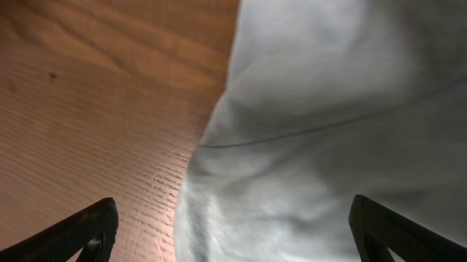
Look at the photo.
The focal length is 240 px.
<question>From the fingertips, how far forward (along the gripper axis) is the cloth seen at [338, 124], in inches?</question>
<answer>1.7in</answer>
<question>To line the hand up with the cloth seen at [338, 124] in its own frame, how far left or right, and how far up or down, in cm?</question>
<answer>Right by 5.6cm; up by 2.3cm</answer>
